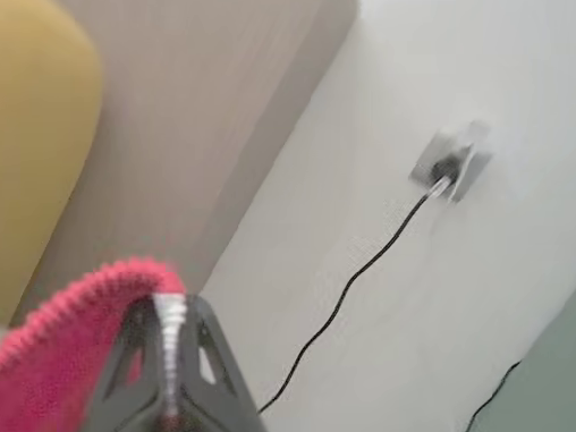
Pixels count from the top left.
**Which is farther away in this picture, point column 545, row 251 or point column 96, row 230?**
Point column 545, row 251.

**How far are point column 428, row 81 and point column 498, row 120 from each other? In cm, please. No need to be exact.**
About 11 cm.

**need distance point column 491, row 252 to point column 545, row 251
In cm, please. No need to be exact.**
About 7 cm.

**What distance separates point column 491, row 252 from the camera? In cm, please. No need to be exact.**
About 86 cm.

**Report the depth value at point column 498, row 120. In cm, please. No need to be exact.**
About 84 cm.

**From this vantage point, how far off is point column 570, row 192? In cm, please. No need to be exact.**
About 84 cm.

